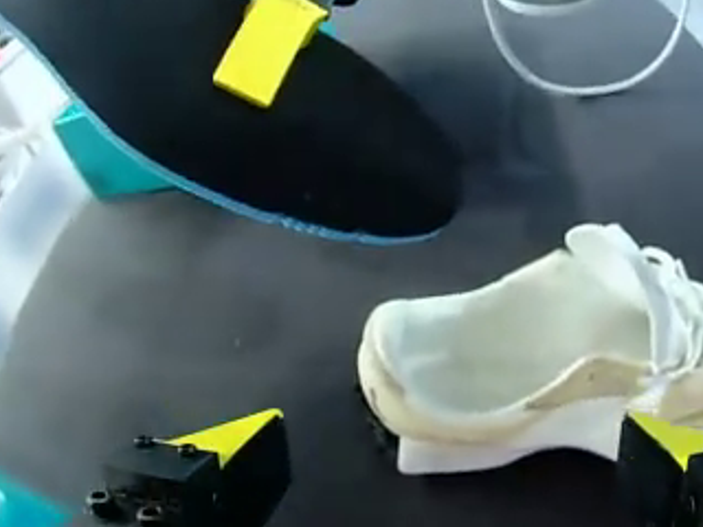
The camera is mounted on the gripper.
Now determine: point (367,119) or point (244,308), which is farther from the camera?
Point (244,308).
Which is at less depth: point (273,97) or point (330,444)?
Point (273,97).
Guess how far point (356,9) is from the lens. Roughly is fine. Spell it out.
Eighty-seven centimetres.
Camera-to-point (462,119) range? Roughly is fine. Spell it out.
Fifty-three centimetres.
Work out how far point (697,181) is from the camera's viewpoint. Roughly is fine. Spell it out.
Thirty-eight centimetres.
